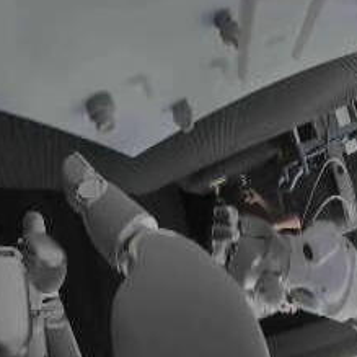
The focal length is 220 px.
For this photo, is the spot at pixel 3,13 or the spot at pixel 90,31 closer to the camera?
=> spot at pixel 3,13
Estimate depth: the spot at pixel 84,57. (in inches)
=> 4.9
From where this photo was taken, how far away is the spot at pixel 139,115? (in inches)
=> 9.2
Work out how far the spot at pixel 7,18 is from the camera's viewpoint. (in inches)
=> 2.9
Quick one: depth of the spot at pixel 38,33? (in inches)
=> 3.6
From where this photo was taken, how far away is the spot at pixel 113,157? (in inches)
=> 12.6
Distance between the spot at pixel 84,57 and the spot at pixel 38,33 please
(in inches)
=> 1.4
